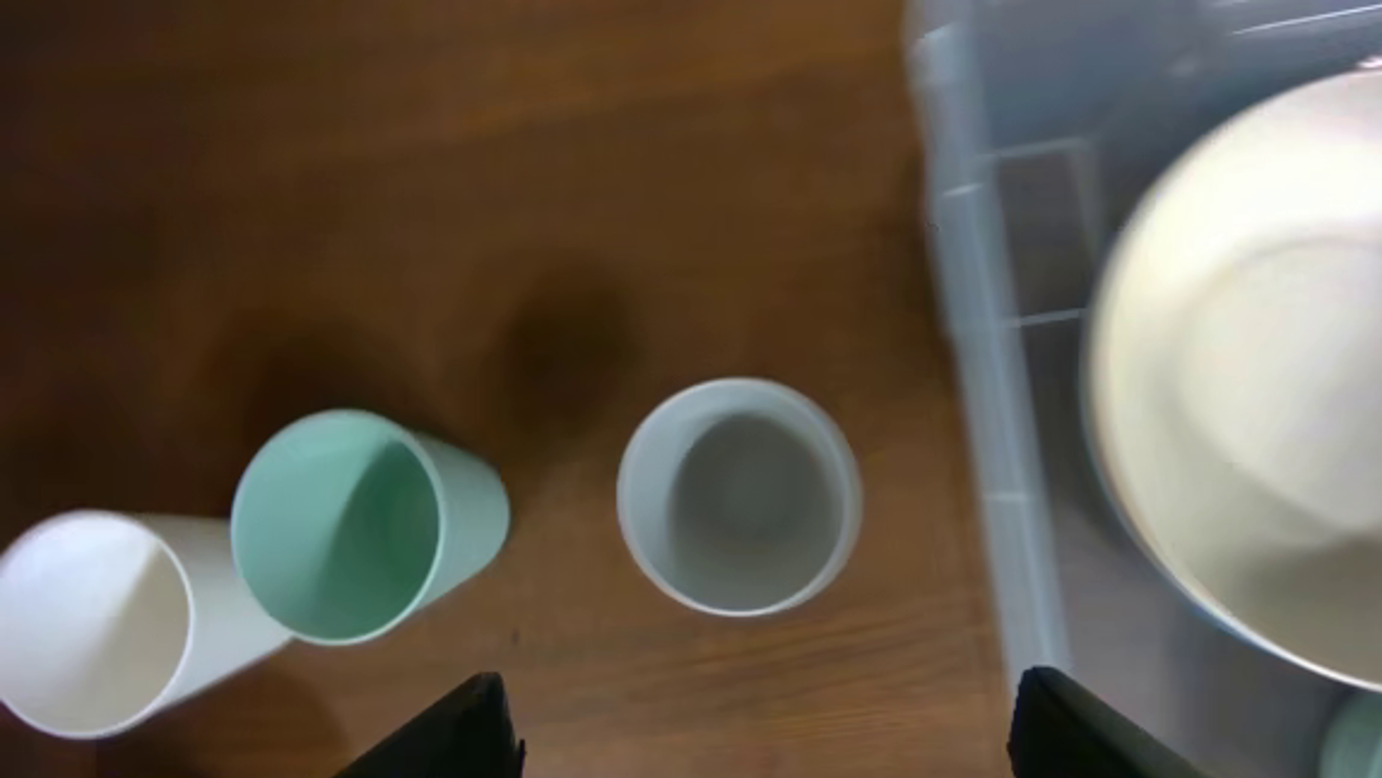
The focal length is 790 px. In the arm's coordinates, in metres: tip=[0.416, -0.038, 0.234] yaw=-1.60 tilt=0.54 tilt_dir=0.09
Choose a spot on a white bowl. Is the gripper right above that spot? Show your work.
White bowl: pixel (1313, 338)
Going straight down, the gripper lands at: (812, 560)
Gap right in the image ≈ 0.194 m
Gap up in the image ≈ 0.090 m
Image right, in the arm's axes = (cos(yaw), sin(yaw)) = (cos(-1.60), sin(-1.60)) = (-0.029, -1.000)
Image up, in the arm's axes = (-sin(yaw), cos(yaw)) = (1.000, -0.029)
Move = gap right × image right + gap up × image up = 0.194 × (-0.029, -1.000) + 0.090 × (1.000, -0.029) = (0.084, -0.197) m
New position = tip + move = (0.416, -0.038) + (0.084, -0.197) = (0.500, -0.235) m
Length of the move = √(0.084² + (-0.197)²) = 0.214 m
Lined up (within 0.02 m)? 0.214 ≥ 0.02, so no
